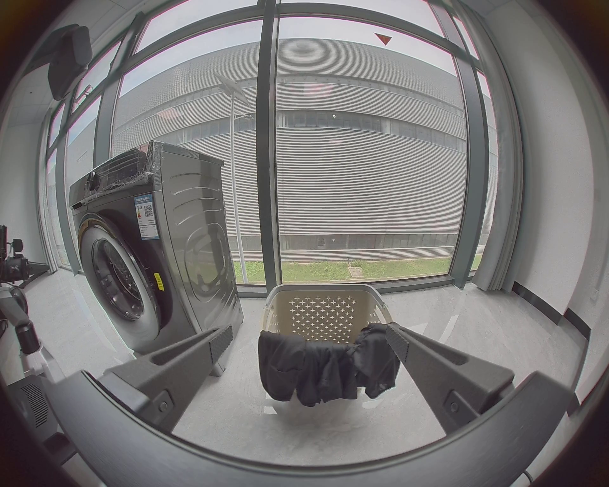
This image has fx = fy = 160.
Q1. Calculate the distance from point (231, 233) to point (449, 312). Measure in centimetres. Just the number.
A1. 148.1

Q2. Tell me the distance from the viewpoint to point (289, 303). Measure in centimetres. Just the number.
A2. 60.5

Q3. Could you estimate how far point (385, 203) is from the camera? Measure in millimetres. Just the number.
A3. 948

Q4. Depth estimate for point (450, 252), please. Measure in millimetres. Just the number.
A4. 1077

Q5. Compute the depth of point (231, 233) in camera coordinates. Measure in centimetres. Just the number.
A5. 97.6

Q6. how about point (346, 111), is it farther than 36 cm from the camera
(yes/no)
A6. yes

